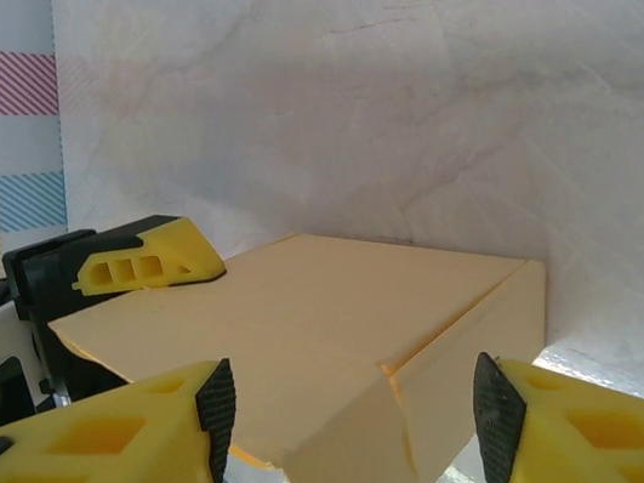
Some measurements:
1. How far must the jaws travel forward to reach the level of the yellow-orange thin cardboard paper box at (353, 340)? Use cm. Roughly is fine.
around 5 cm
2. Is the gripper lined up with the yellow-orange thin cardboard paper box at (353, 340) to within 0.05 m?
yes
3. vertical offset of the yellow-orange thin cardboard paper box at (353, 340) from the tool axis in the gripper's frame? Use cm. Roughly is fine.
3 cm down
